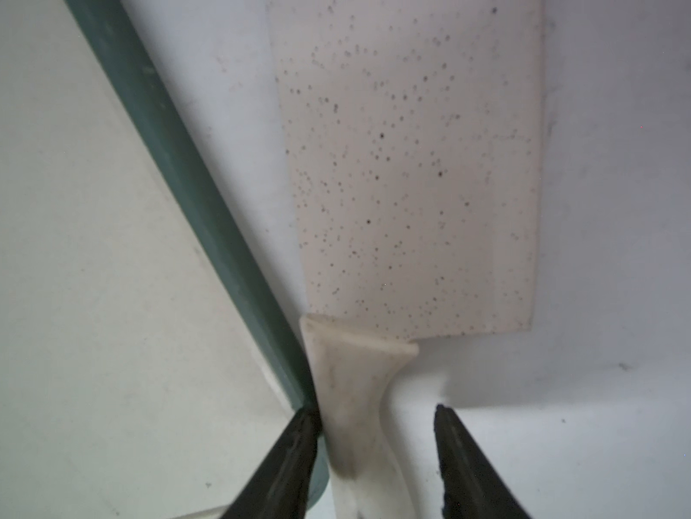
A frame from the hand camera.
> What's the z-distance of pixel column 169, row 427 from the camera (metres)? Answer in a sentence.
The camera sees pixel column 169, row 427 at a depth of 0.121 m.
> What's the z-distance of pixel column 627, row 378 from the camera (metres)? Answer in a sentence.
The camera sees pixel column 627, row 378 at a depth of 0.086 m.
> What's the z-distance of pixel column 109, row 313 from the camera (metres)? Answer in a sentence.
The camera sees pixel column 109, row 313 at a depth of 0.108 m.
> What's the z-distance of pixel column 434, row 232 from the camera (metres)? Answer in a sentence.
The camera sees pixel column 434, row 232 at a depth of 0.083 m.
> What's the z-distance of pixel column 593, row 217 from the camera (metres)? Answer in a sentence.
The camera sees pixel column 593, row 217 at a depth of 0.074 m.
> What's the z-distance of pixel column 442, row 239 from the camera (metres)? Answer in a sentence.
The camera sees pixel column 442, row 239 at a depth of 0.083 m.
